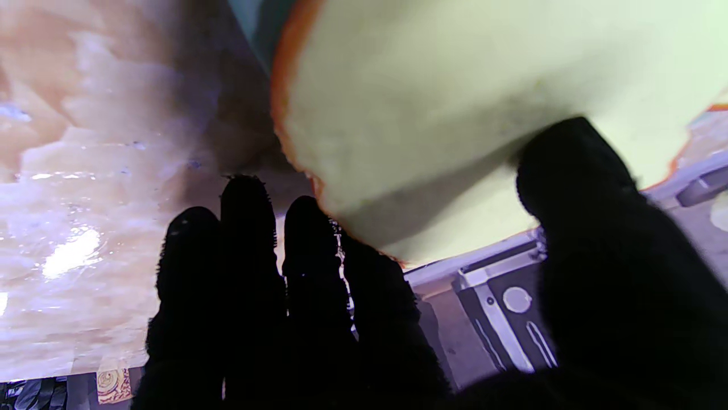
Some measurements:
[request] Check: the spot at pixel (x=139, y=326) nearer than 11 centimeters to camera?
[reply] no
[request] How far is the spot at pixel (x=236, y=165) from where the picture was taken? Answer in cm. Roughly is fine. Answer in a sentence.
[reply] From the viewpoint of this photo, the spot at pixel (x=236, y=165) is 11 centimeters away.
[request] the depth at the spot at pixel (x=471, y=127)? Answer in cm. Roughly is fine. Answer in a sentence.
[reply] Looking through the camera, the spot at pixel (x=471, y=127) is about 7 centimeters away.
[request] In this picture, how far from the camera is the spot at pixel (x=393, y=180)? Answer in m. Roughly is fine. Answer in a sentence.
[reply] The spot at pixel (x=393, y=180) is at a depth of 0.08 meters.
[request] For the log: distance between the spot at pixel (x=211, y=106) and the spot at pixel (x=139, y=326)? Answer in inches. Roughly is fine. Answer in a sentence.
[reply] Measured in 3D, the distance from the spot at pixel (x=211, y=106) to the spot at pixel (x=139, y=326) is 10 inches.
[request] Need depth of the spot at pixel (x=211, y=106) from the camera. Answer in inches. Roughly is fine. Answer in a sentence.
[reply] Relative to the camera, the spot at pixel (x=211, y=106) sits at a depth of 3 inches.
